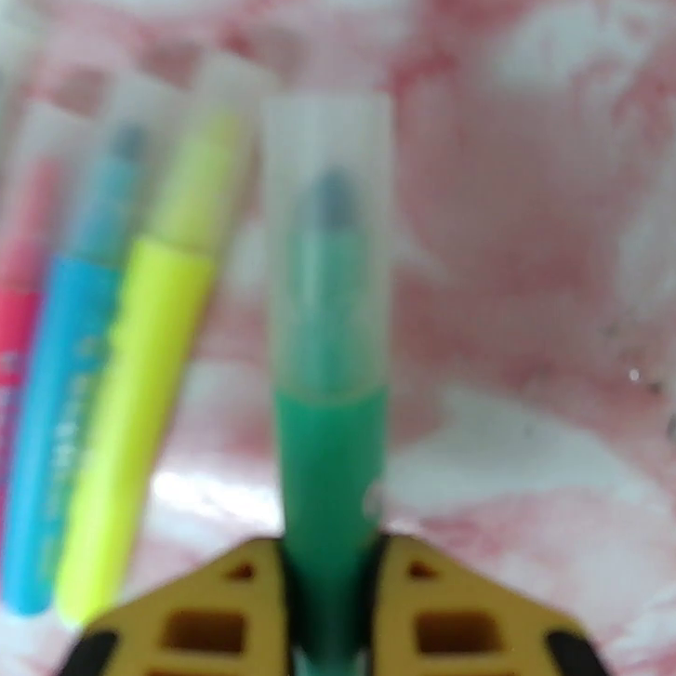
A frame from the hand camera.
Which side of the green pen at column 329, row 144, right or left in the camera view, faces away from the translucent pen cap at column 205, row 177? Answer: right
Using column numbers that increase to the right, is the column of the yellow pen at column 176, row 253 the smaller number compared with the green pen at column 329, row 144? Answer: yes
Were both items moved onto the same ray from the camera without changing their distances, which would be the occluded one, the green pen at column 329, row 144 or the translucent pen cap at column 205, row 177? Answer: the translucent pen cap
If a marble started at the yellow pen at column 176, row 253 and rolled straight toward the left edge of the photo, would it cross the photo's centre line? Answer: no
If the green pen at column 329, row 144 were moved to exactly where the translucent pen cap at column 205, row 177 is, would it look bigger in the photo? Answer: no
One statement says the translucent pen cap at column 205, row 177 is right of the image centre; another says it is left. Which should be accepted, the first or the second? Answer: the second
